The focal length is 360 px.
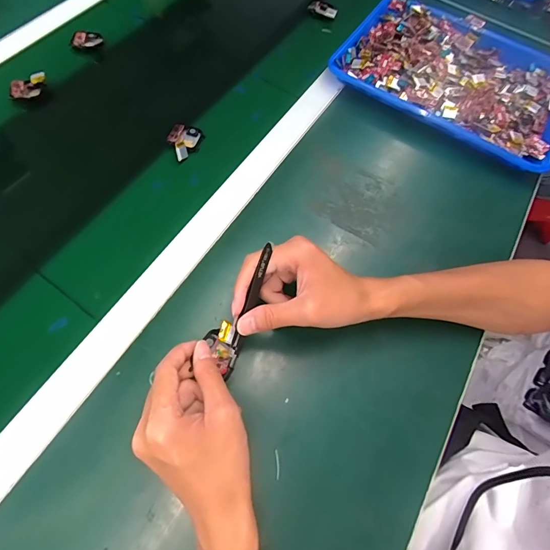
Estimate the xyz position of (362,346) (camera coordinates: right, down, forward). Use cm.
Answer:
(9.0, 7.3, 40.3)

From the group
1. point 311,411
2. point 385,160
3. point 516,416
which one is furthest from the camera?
point 516,416

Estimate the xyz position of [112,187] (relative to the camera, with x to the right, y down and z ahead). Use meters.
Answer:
(-0.276, -0.149, 0.586)

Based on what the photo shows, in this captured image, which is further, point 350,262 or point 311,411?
point 350,262

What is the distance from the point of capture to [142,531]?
315 mm

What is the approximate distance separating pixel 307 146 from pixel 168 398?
13.98 inches

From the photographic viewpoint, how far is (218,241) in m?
0.416

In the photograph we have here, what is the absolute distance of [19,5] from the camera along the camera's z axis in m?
0.560

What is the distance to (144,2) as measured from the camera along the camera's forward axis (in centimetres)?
105.2

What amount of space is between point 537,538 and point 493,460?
0.126 meters

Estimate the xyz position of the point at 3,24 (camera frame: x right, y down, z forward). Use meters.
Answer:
(-0.452, -0.417, 0.534)

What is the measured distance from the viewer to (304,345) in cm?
39.3

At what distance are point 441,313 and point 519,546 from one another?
7.72 inches

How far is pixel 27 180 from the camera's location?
516 mm

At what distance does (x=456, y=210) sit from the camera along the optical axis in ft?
1.565

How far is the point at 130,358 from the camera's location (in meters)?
0.358

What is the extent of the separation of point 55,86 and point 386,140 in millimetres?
484

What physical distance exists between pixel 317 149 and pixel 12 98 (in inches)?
16.89

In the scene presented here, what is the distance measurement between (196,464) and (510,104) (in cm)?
59.6

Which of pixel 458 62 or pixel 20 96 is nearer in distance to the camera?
pixel 20 96

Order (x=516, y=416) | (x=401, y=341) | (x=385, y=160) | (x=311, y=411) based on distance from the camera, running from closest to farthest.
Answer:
(x=311, y=411) < (x=401, y=341) < (x=385, y=160) < (x=516, y=416)

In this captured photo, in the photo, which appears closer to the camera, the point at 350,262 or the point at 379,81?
the point at 350,262

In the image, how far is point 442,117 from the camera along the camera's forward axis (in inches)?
19.53
